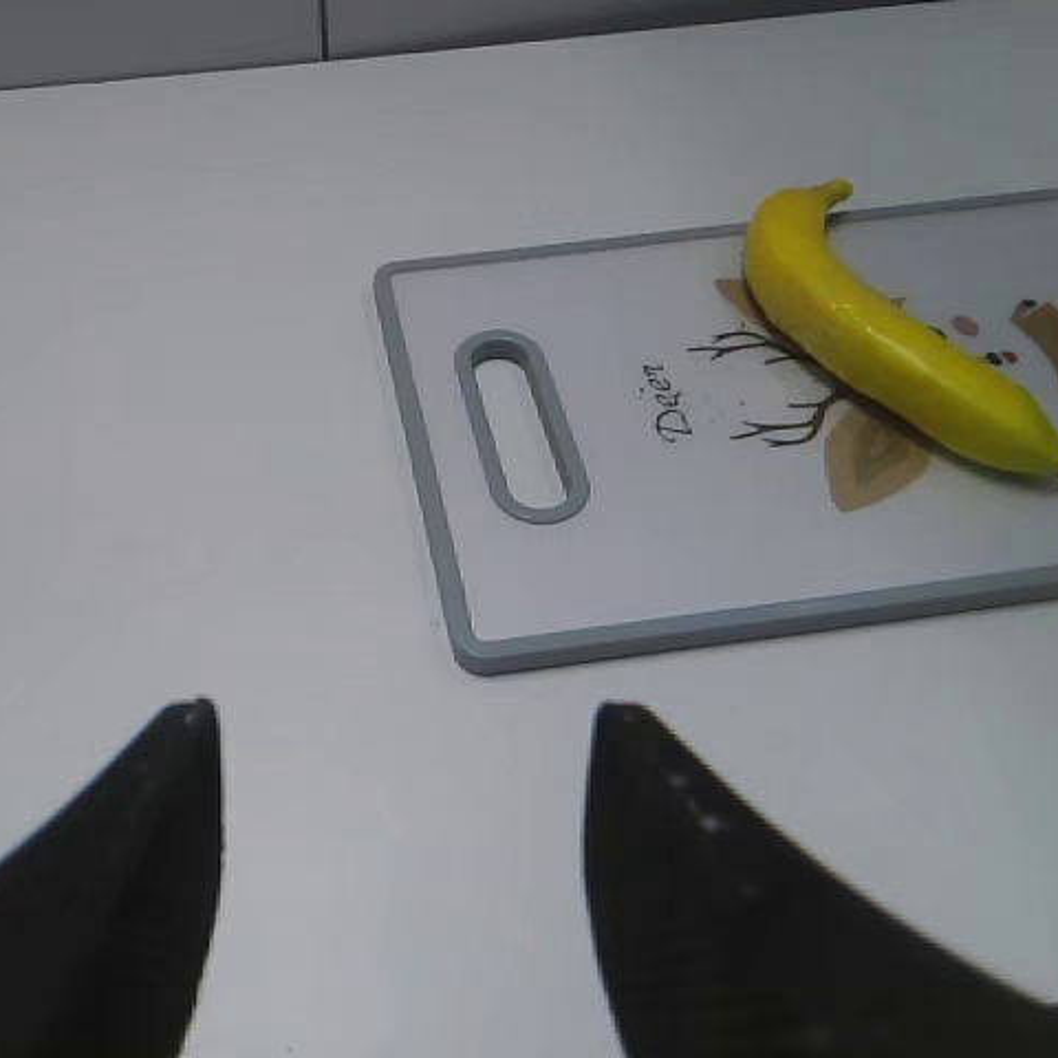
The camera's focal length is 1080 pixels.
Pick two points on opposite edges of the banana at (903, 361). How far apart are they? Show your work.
Physical span ≈ 15.7 cm
Endpoints: (765, 200), (995, 468)
Span in the image = √((995 - 765)² + (468 - 200)²) = 353 px
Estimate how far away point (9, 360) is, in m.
0.494
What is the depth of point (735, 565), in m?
0.405
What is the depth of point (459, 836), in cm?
34.8
